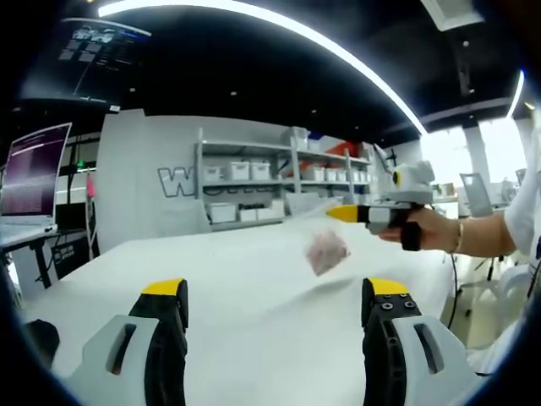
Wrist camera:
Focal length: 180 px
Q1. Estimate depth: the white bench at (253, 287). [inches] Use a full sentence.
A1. The camera is separated from the white bench at (253, 287) by 12.2 in.

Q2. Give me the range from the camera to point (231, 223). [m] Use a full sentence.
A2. The z-distance from the camera to point (231, 223) is 2.631 m.

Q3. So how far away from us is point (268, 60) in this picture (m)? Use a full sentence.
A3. In this image, the depth of point (268, 60) is roughly 1.977 m.

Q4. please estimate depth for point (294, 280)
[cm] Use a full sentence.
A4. Point (294, 280) has a depth from the camera of 33.2 cm.

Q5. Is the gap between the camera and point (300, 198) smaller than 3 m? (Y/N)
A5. Y

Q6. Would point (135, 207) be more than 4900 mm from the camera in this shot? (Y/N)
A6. N

